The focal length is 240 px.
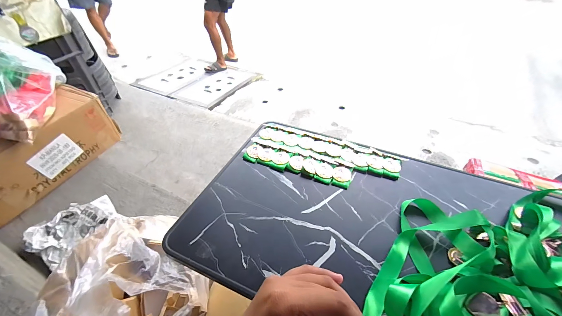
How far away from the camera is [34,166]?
919 mm

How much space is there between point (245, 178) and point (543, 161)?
85.63 inches

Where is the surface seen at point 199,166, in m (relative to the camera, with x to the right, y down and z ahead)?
(-0.493, 0.055, 1.466)

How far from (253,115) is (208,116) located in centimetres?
36.7

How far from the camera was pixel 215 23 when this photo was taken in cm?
232.6

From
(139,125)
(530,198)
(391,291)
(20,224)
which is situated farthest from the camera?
(139,125)

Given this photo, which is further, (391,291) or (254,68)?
(254,68)

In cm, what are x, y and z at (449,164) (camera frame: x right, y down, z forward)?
(114.3, 4.3, 164.2)

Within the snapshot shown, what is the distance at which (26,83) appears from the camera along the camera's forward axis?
0.958 m

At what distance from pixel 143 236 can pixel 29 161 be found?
29.19 inches

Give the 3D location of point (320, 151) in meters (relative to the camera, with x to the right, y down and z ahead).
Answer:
(0.088, -0.014, 0.540)

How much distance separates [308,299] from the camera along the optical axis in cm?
16.5

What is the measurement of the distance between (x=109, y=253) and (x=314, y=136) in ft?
1.579

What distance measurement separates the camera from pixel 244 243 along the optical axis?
1.278 feet

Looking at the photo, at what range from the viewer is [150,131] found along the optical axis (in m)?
1.677

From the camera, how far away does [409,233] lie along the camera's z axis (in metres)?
0.399

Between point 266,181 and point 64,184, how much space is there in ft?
3.419

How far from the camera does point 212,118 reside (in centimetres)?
179.2

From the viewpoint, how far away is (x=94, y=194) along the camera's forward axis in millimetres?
1000

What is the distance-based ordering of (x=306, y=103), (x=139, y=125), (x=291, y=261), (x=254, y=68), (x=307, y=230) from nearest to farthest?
(x=291, y=261) → (x=307, y=230) → (x=139, y=125) → (x=306, y=103) → (x=254, y=68)

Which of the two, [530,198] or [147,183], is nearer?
[530,198]

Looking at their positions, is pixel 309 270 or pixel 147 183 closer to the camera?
pixel 309 270

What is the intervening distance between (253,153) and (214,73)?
2.280 m
